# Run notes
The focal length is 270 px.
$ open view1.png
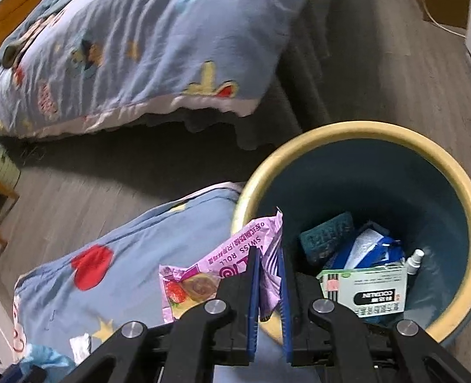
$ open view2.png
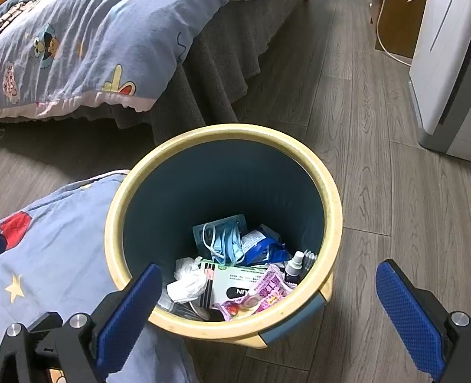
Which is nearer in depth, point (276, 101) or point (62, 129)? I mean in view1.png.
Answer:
That would be point (276, 101).
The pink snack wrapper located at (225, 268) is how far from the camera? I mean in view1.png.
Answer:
Depth: 14.2cm.
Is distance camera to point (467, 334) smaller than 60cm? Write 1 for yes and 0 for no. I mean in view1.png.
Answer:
1
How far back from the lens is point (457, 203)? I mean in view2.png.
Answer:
Close to 50.4cm.
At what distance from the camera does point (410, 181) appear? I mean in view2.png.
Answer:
56.5cm.
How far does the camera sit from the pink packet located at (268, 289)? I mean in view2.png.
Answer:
That's 36.4cm.
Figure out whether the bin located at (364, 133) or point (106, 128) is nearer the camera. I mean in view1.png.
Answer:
The bin located at (364, 133) is closer.
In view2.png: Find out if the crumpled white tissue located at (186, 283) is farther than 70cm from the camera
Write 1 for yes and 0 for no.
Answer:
0
